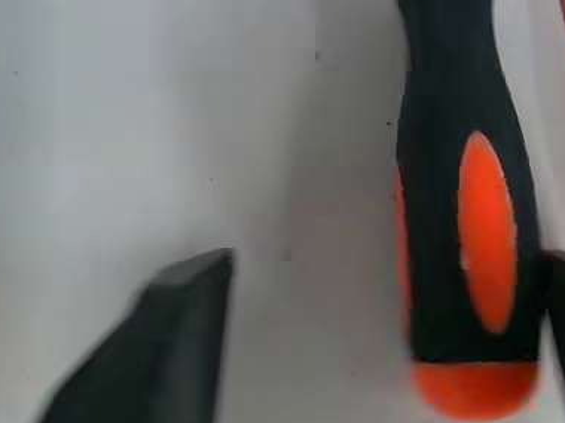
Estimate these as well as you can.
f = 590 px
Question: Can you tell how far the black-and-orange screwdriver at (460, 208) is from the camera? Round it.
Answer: 9 cm

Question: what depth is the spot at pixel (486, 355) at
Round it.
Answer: 9 cm

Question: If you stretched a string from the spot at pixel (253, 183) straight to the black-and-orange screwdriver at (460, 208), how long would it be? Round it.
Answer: 4 cm

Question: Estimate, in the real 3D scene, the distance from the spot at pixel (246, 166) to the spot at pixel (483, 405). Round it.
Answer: 6 cm

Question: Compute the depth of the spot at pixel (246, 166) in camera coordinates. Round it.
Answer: 12 cm

